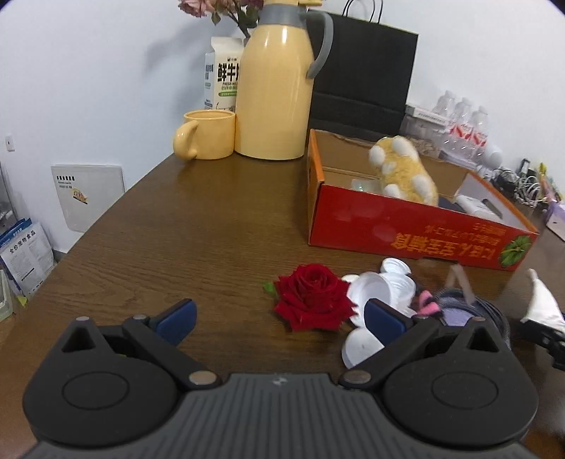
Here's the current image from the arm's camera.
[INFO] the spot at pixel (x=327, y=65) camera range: 48.3 centimeters
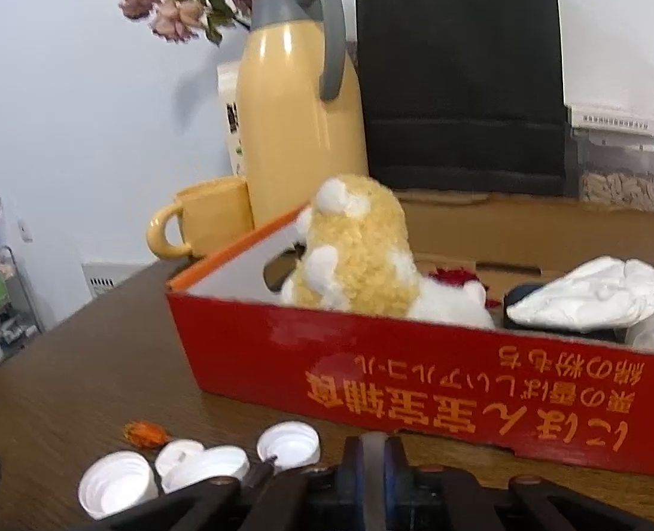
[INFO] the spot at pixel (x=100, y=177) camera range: 103.3 centimeters
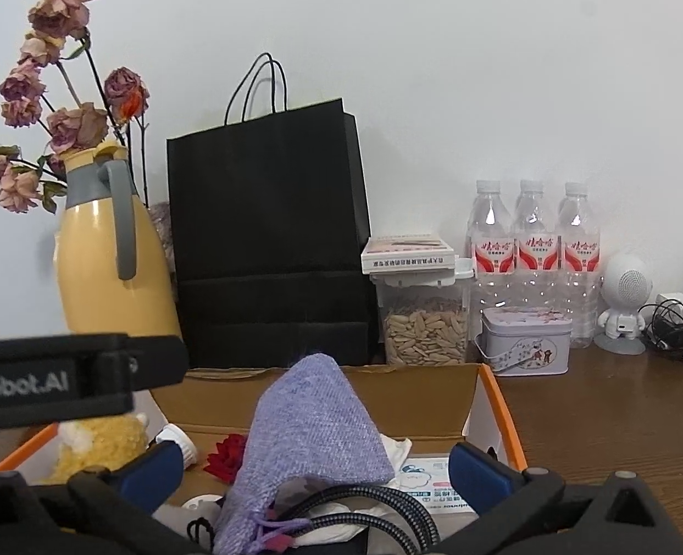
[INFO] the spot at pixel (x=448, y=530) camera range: 16.9 centimeters
